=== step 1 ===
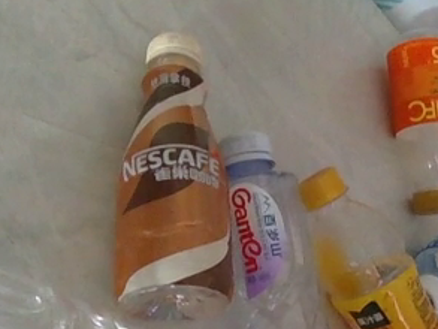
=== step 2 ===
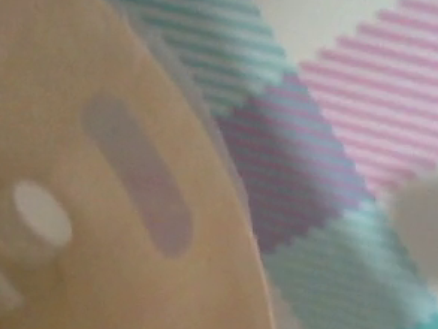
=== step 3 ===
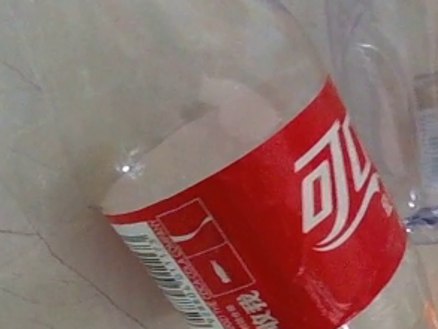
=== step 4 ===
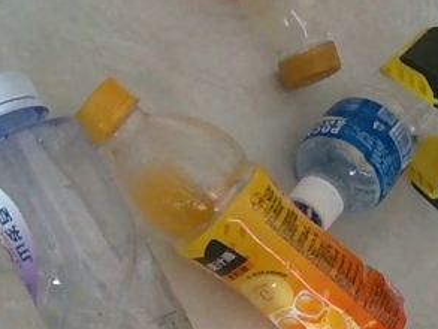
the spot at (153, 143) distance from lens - 29.7cm
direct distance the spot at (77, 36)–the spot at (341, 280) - 19.7cm
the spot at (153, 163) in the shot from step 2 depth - 29.6cm
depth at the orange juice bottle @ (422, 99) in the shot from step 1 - 49.1cm
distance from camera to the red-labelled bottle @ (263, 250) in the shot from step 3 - 12.0cm
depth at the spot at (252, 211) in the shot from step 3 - 11.8cm
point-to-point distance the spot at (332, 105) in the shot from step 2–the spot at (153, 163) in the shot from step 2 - 10.8cm
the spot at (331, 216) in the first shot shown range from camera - 38.1cm
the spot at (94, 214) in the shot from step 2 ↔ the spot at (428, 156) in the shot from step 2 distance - 18.3cm
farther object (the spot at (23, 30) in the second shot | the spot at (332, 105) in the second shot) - the spot at (332, 105) in the second shot
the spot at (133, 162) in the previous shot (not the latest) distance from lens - 12.6cm
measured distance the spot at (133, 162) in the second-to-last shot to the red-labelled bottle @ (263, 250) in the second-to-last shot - 3.3cm
